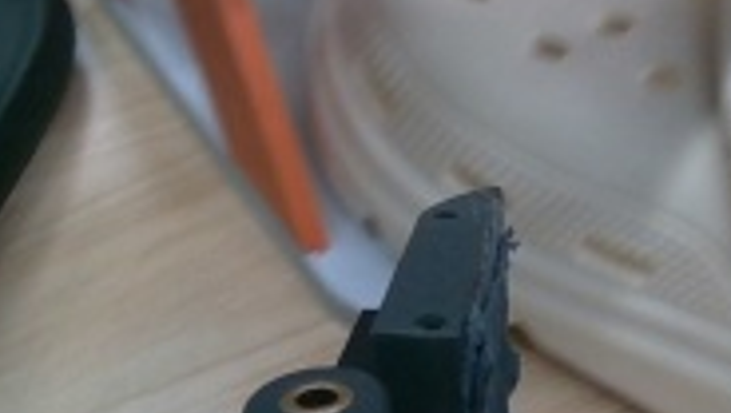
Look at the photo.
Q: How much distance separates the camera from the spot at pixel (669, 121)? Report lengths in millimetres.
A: Approx. 174 mm.
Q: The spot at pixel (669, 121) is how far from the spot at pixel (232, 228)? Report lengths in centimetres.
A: Approx. 12.6 cm.
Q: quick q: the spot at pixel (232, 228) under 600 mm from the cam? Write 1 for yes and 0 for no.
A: 1
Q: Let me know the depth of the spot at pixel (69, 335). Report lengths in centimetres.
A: Approx. 22.8 cm.
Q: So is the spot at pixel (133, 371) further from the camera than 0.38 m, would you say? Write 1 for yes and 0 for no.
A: 0
